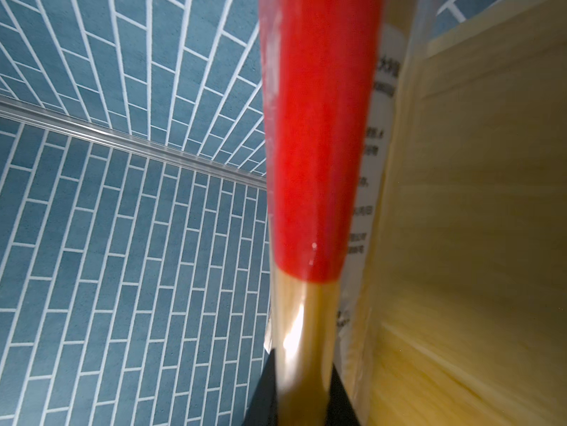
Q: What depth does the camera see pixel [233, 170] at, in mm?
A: 774mm
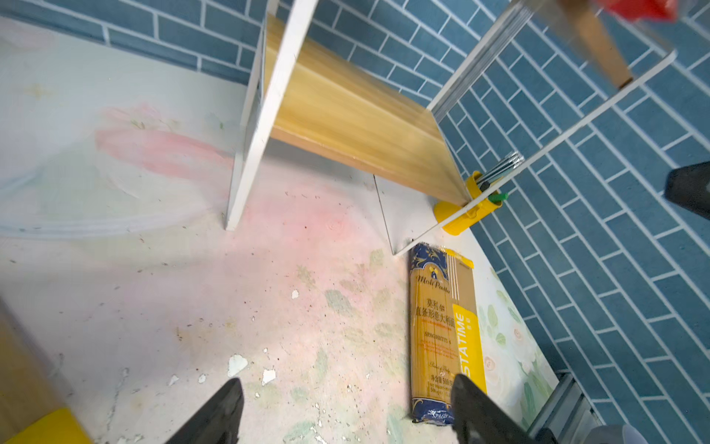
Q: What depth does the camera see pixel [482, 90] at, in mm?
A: 698mm
